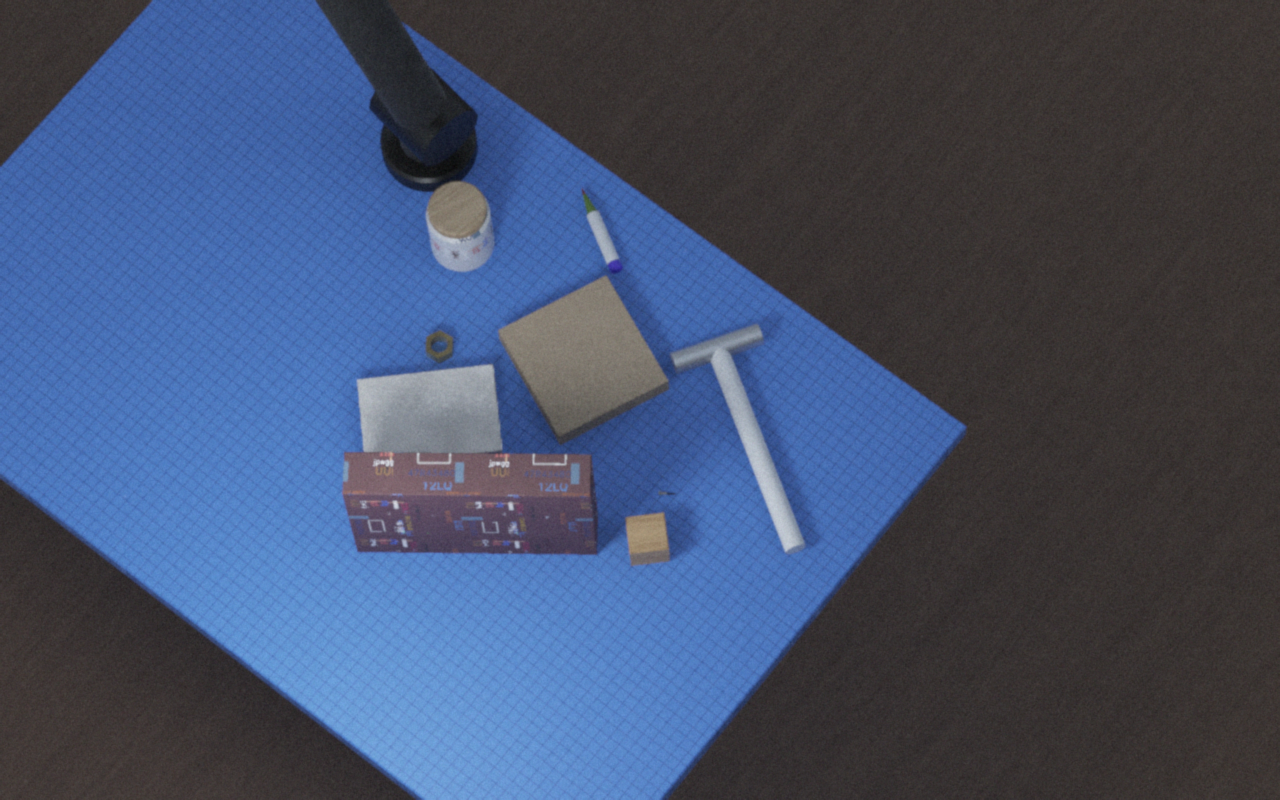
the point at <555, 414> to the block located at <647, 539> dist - 0.2 metres
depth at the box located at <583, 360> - 5.3 metres
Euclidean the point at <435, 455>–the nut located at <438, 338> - 0.3 metres
